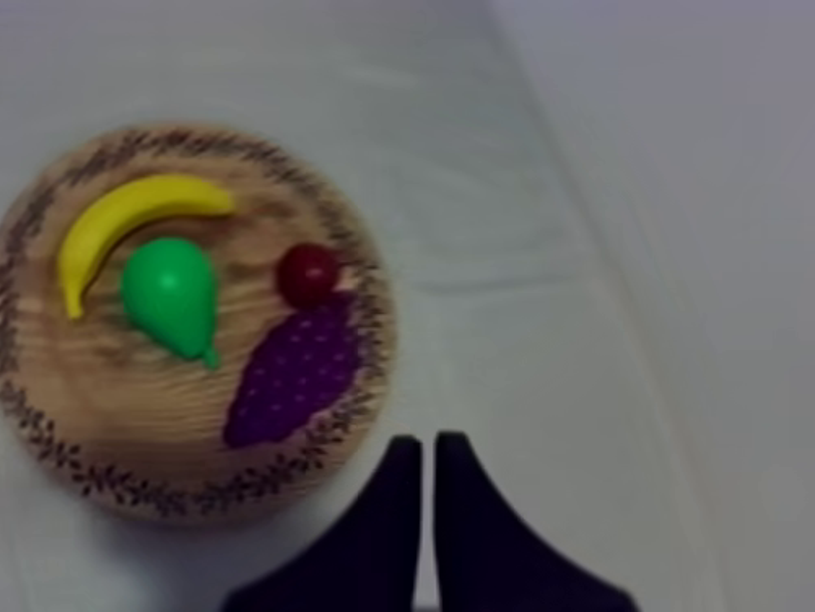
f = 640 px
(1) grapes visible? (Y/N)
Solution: Y
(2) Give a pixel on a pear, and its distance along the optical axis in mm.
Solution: (171, 297), 372 millimetres
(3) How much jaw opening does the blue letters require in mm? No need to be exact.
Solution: I can't find the blue letters in this picture.
